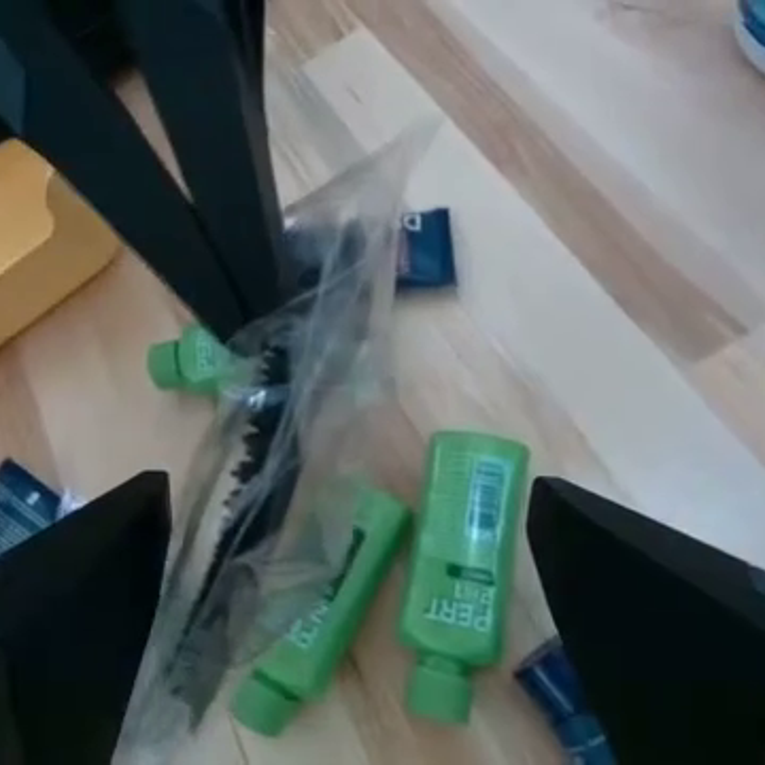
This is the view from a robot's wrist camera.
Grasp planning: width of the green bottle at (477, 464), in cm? 3.3 centimeters
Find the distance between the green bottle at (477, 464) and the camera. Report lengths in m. 0.255 meters
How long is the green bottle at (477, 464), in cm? 10.0 centimeters
